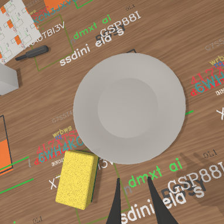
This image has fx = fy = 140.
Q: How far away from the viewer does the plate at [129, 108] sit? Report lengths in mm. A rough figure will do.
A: 314 mm
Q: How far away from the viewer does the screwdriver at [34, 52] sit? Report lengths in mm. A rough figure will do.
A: 406 mm
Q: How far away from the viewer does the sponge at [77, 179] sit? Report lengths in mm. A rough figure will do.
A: 284 mm
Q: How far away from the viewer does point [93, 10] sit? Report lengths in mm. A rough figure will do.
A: 399 mm
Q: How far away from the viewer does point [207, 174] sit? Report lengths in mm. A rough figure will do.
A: 253 mm
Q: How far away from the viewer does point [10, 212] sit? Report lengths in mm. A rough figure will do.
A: 352 mm
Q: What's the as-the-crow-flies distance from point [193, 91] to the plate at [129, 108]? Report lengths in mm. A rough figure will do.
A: 140 mm
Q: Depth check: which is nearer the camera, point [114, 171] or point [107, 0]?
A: point [114, 171]
